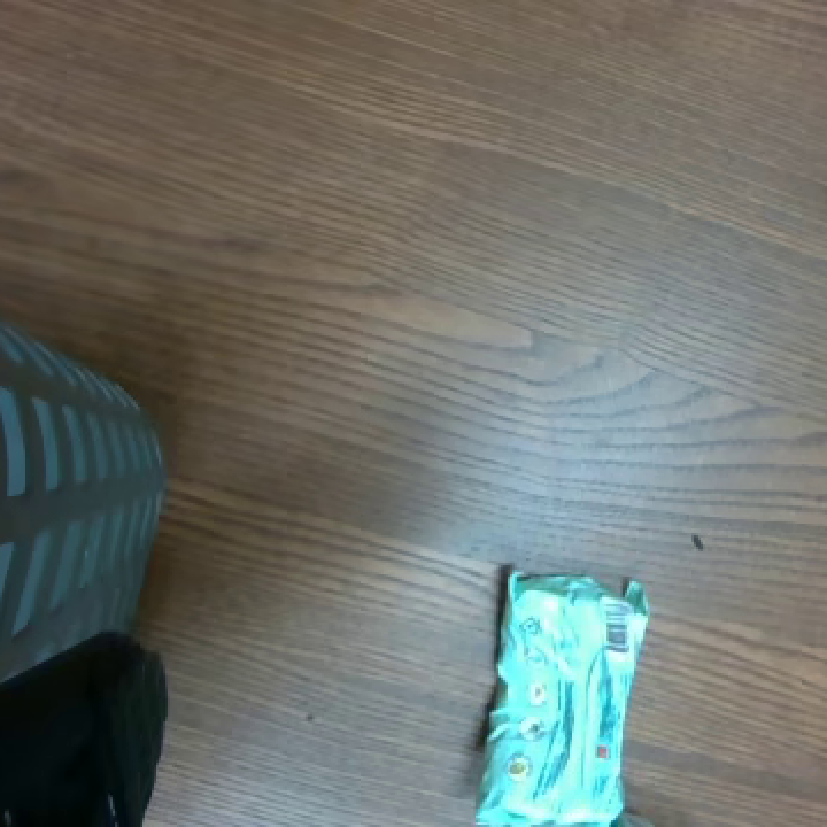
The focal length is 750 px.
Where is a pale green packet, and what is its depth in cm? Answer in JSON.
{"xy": [570, 623], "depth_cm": 36.9}
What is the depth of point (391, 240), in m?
0.39
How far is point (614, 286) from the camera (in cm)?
40.3
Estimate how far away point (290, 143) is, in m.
0.38
